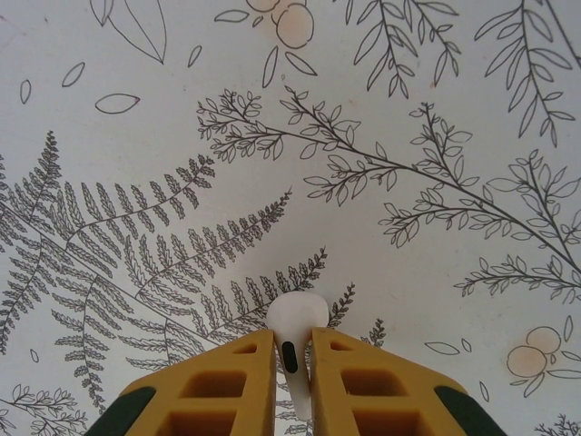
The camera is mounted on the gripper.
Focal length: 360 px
A string stretched from the spot at (454, 359) to the spot at (133, 62) would measure 11.7 cm.
A string stretched from the spot at (364, 239) to the spot at (418, 348) would measure 3.5 cm.
A string stretched from the spot at (379, 79) to the spot at (487, 193) would measure 3.8 cm.
The spot at (379, 79) appears at a camera distance of 8.4 cm.
The scene depth at the spot at (133, 62) is 9.0 cm.
